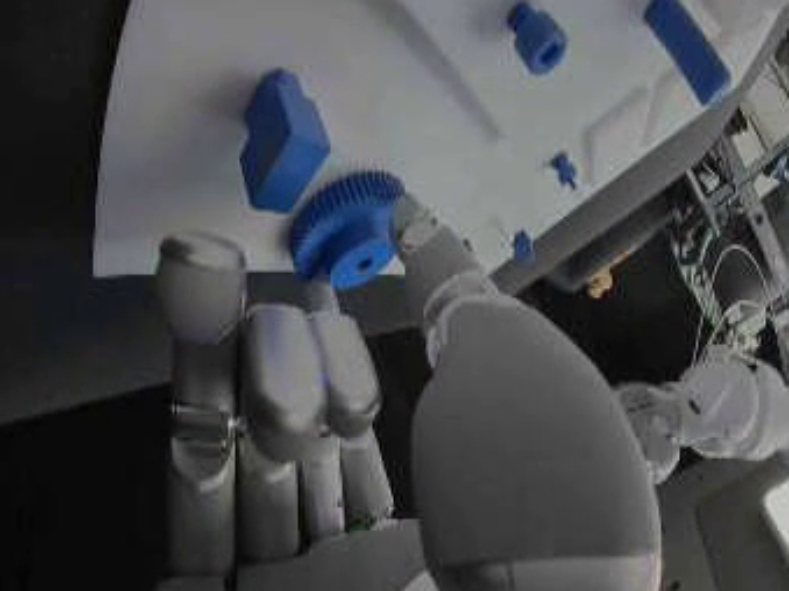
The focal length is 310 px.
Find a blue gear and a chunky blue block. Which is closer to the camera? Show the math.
Blue gear: at (345, 238), depth ≈ 12.8 cm
Chunky blue block: at (287, 147), depth ≈ 6.2 cm
Depths: 6.2 < 12.8
Closer: chunky blue block
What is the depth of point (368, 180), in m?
0.121
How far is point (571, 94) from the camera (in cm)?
12.3
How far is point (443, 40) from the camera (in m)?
0.069
